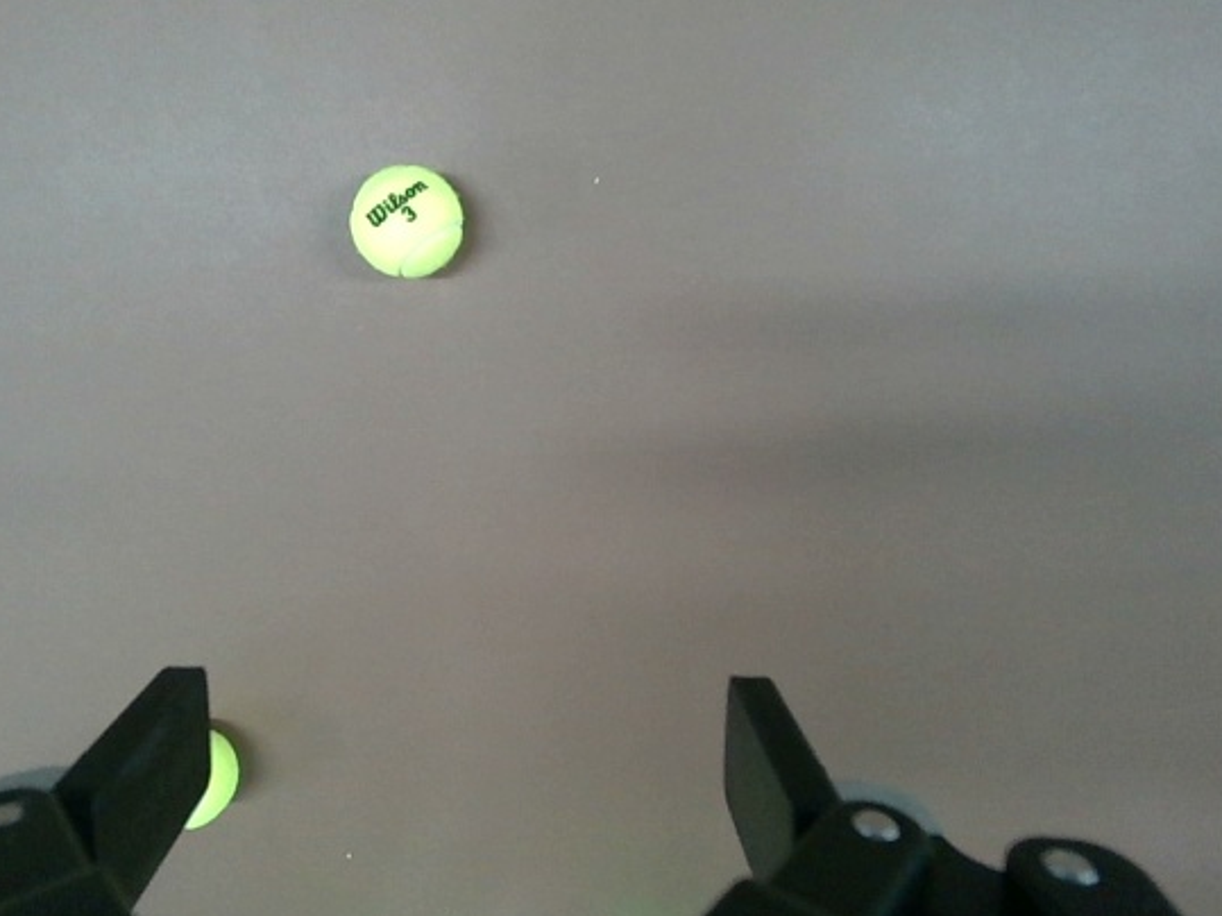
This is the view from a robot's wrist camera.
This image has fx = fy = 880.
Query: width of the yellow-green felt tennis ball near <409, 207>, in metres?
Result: Around 0.066 metres across.
